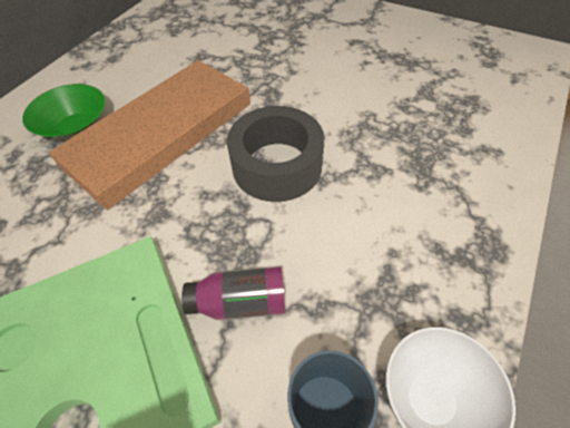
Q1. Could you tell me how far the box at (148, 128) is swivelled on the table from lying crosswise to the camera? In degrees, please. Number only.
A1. 49

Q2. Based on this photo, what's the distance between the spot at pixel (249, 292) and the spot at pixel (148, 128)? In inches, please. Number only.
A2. 10

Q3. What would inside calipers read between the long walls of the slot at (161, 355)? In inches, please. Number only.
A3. 1

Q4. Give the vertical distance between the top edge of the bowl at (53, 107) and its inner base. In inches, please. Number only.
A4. 1

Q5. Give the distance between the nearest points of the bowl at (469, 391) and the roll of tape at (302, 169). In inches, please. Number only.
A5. 8

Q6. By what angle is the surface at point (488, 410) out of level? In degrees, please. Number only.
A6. 57

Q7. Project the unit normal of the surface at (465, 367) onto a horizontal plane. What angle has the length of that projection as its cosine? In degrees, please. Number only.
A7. 35

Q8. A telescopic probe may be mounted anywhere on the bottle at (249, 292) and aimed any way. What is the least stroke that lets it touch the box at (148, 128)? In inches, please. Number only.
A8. 6

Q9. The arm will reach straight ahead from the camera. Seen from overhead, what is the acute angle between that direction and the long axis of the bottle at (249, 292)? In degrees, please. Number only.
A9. 87

